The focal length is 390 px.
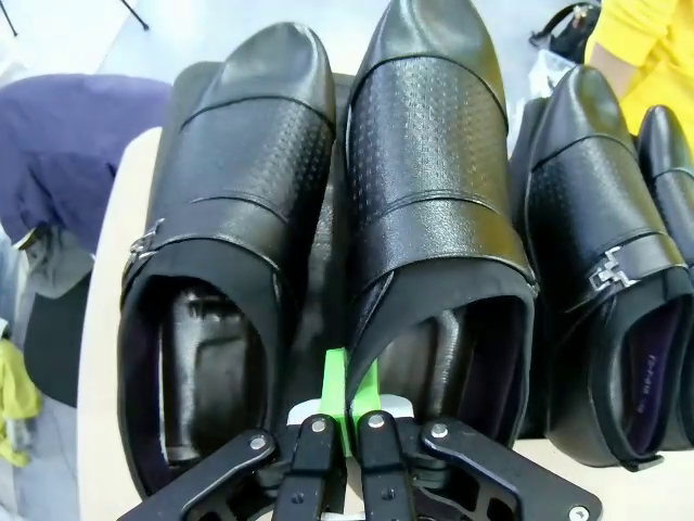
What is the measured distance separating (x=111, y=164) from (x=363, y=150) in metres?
0.58

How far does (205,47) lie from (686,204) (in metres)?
1.78

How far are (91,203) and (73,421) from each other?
900mm

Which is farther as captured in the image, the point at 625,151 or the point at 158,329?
the point at 625,151

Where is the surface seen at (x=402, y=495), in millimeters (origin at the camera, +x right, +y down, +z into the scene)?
(11, 51, 77)

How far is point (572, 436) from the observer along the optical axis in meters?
0.20

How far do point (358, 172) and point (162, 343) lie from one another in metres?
0.13

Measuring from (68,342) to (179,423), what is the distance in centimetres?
78.6

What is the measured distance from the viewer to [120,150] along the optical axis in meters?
0.53

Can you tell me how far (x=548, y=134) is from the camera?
23.3cm

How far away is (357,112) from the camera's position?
0.15 m

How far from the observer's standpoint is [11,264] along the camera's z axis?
102.1 cm

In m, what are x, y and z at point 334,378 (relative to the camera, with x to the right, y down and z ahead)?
(-0.006, 0.037, 0.126)

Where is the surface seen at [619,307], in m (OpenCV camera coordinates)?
(0.137, 0.021, 0.169)

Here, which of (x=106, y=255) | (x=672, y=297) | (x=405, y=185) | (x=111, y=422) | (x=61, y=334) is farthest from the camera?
(x=61, y=334)

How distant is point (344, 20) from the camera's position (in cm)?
153.4

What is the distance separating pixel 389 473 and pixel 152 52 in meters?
1.92

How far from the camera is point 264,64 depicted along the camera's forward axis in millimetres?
196

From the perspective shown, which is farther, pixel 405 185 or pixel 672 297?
pixel 672 297

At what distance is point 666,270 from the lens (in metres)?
0.16

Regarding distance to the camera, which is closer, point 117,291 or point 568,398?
point 568,398

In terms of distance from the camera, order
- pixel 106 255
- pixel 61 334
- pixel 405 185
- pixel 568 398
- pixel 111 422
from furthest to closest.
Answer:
pixel 61 334 → pixel 106 255 → pixel 111 422 → pixel 568 398 → pixel 405 185

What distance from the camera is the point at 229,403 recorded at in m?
0.19
